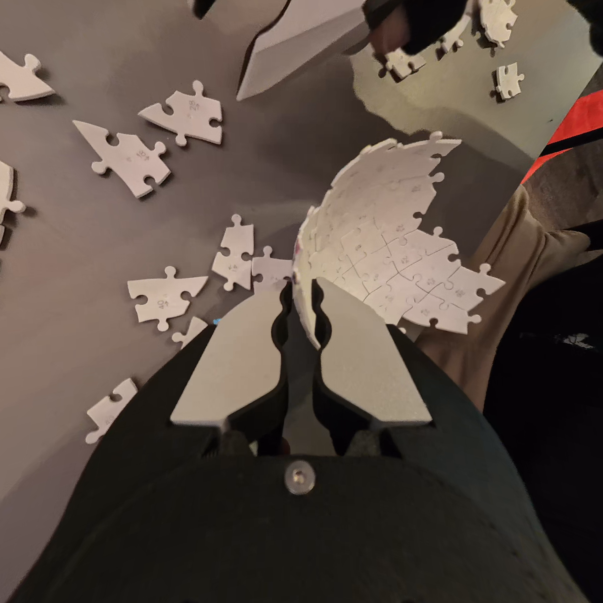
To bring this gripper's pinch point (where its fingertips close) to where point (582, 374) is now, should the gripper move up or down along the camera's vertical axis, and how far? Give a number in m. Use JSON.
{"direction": "down", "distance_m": 0.071}

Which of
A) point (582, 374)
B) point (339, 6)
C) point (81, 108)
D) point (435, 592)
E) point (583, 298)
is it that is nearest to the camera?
point (435, 592)

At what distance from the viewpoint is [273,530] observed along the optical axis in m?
0.04

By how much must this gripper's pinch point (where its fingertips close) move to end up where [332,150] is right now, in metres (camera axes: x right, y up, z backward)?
(0.021, 0.096, -0.035)

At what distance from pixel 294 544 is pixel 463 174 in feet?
0.92

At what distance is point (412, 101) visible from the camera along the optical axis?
0.20 meters

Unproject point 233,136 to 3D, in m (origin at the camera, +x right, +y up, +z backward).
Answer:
(-0.041, 0.100, -0.154)

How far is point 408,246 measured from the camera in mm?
172

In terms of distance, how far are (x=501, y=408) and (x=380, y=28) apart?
0.31m

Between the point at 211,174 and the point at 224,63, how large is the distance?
6.5 cm

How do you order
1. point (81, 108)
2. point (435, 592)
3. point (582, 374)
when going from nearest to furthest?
point (435, 592), point (81, 108), point (582, 374)

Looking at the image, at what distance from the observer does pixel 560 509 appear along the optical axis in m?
0.19

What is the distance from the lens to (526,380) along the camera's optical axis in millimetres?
243

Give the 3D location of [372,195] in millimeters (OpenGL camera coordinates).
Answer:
(41, 61, -146)

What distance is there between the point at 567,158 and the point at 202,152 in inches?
87.01

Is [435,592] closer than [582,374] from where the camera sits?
Yes

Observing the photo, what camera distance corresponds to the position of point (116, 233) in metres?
0.14

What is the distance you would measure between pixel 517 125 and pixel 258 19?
0.836 ft

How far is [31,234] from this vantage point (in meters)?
0.12

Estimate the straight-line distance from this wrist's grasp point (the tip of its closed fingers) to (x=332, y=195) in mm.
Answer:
48

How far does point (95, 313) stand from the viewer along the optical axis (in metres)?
0.13

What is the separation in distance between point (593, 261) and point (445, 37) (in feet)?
0.90

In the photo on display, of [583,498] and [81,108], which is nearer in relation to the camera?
[81,108]

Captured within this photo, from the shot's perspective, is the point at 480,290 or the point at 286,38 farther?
the point at 480,290

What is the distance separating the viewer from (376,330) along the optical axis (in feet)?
0.30

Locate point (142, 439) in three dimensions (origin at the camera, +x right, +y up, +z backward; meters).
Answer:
(-0.037, -0.032, -0.059)

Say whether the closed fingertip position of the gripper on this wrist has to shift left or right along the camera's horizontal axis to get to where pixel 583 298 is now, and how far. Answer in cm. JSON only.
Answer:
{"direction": "right", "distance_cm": 27.2}
